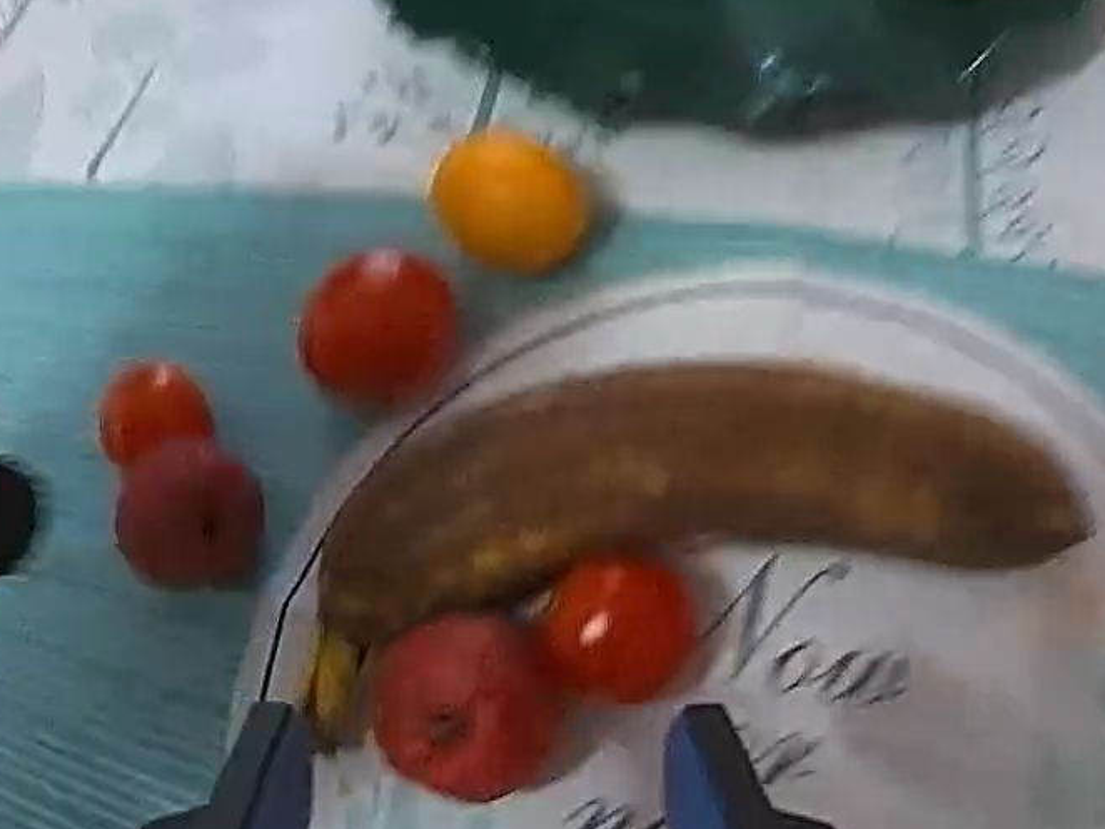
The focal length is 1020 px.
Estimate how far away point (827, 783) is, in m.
0.171
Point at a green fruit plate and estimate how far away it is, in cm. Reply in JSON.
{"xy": [748, 35], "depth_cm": 24.5}
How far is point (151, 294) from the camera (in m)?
0.265
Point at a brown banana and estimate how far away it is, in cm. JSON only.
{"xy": [701, 474], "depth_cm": 17.1}
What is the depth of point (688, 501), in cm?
17.2
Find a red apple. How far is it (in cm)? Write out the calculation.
Position in the image: (466, 699)
Opposite edges: (411, 629), (510, 786)
Size in pixels = sqrt((510 - 411)^2 + (786 - 629)^2) = 186 px
True size ≈ 3.2 cm
Depth = focal length * true size / size in pixels = 1020 * 3.2 / 186 = 17.5 cm
